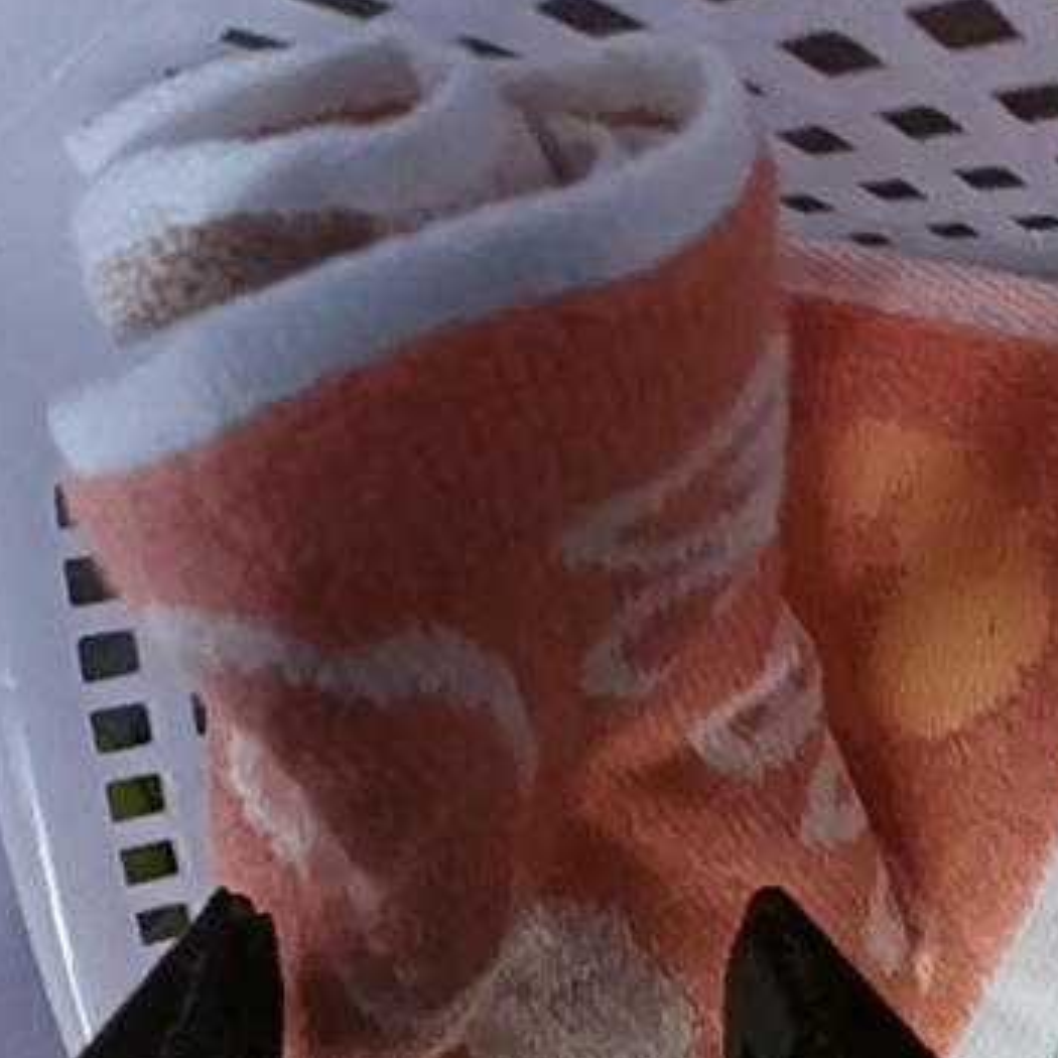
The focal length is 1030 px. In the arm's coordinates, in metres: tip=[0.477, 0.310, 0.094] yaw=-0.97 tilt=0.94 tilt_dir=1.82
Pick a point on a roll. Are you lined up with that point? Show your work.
Roll: pixel (497, 1041)
Going straight down, the gripper lands at: (497, 944)
Error right in the image ≈ -0.002 m
Error up in the image ≈ -0.015 m
Image right, in the arm's axes = (cos(yaw), sin(yaw)) = (cos(-0.97), sin(-0.97)) = (0.565, -0.825)
Image up, in the arm's axes = (-sin(yaw), cos(yaw)) = (0.825, 0.565)
Move = error right × image right + error up × image up = -0.002 × (0.565, -0.825) + (-0.015) × (0.825, 0.565) = (-0.014, -0.007) m
Target = tip + move = (0.477, 0.310) + (-0.014, -0.007) = (0.463, 0.303) m
Distance to move = √((-0.014)² + (-0.007)²) = 0.016 m
Lined up (within 0.02 m)? 0.016 < 0.02, so yes
